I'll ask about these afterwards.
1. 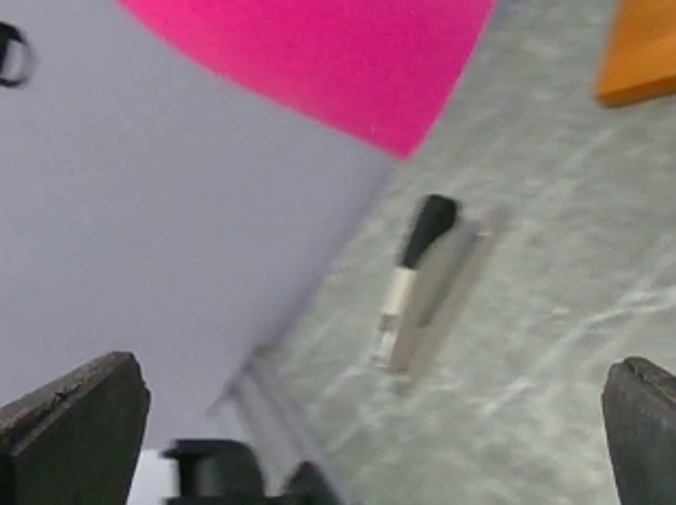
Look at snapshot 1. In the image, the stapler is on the right.
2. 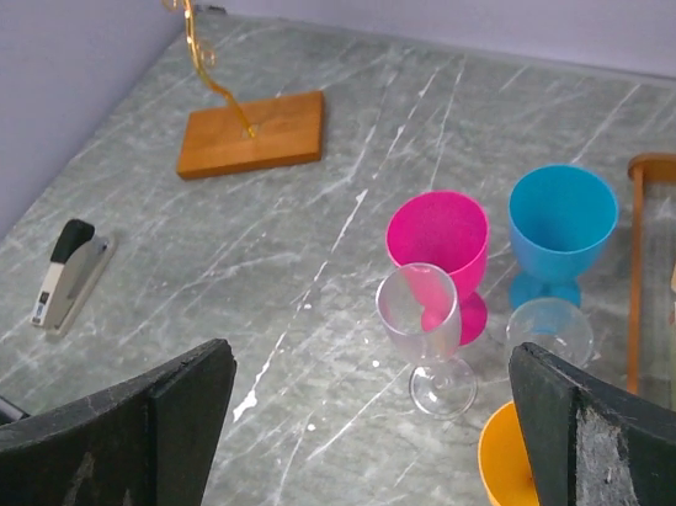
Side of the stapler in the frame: left.
